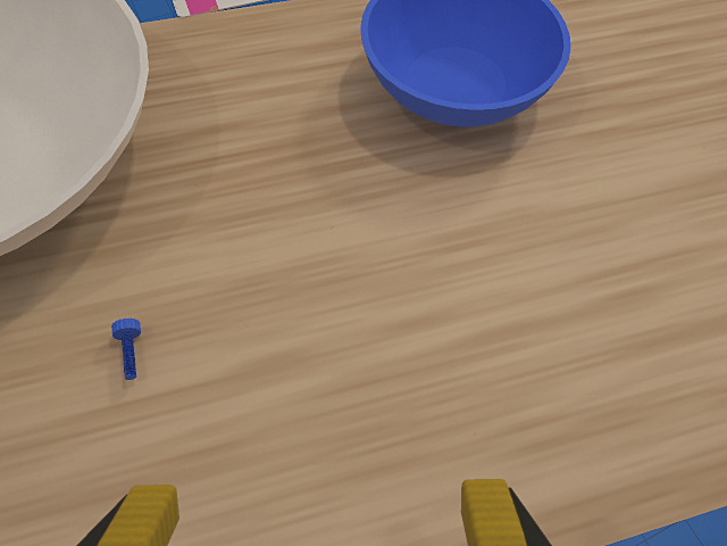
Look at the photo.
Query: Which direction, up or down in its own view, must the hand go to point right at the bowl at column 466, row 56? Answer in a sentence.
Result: That's a move up.
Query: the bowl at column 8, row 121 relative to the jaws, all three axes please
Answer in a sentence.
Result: You'd move 144 mm left, 58 mm up and 188 mm forward.
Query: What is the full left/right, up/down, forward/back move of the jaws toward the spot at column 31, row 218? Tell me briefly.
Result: About 101 mm left, 30 mm up and 110 mm forward.
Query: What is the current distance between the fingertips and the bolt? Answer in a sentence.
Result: It measures 139 mm.
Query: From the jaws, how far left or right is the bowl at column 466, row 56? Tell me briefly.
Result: Approximately 55 mm right.
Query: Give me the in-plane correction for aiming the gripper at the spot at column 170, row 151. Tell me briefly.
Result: Roughly 76 mm left and 45 mm up.
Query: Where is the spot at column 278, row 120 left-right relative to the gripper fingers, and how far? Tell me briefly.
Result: 31 mm left.
